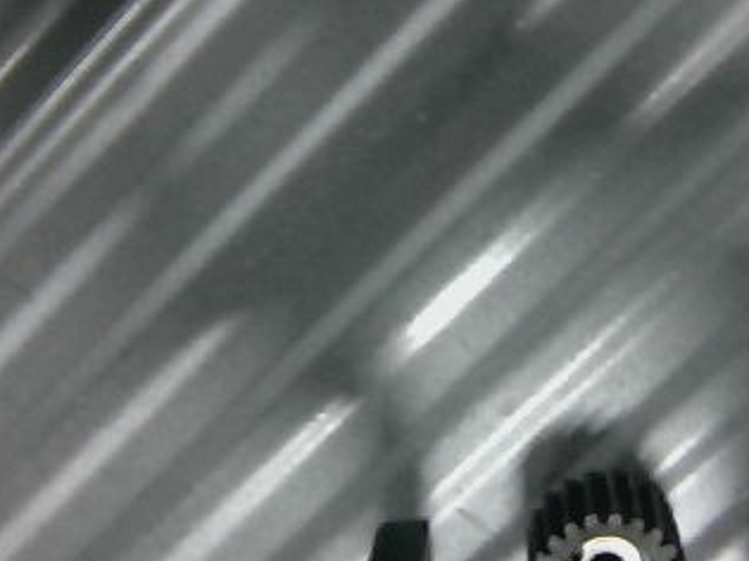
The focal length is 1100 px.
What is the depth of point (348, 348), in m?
0.154
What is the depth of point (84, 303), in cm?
15.4
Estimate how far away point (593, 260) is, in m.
0.150
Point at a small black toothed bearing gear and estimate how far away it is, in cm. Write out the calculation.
Position in the image: (602, 540)
Endpoints: (529, 558), (683, 558)
Size in the image = 683 - 529 = 154 px
True size ≈ 2.1 cm
Depth = focal length · true size / size in the image = 1100 · 2.1 / 154 = 15.0 cm
